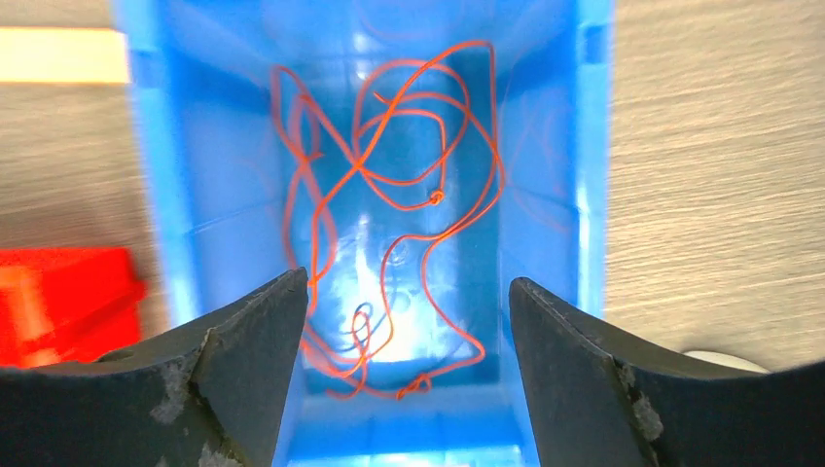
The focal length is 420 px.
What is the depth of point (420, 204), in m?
0.25
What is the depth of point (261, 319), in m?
0.11
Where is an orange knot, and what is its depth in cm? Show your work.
Pixel: (422, 383)
Edges: (399, 399), (430, 378)
Size in the image = sqrt((430 - 399)**2 + (399 - 378)**2) = 37 px
Actual size ~ 2.3 cm
Depth = focal length * actual size / size in the image = 420 * 2.3 / 37 = 26.1 cm
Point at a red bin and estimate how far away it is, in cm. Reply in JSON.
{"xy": [73, 291], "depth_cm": 19.7}
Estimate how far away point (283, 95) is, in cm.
23.1
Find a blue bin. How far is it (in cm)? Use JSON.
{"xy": [207, 44], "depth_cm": 15.4}
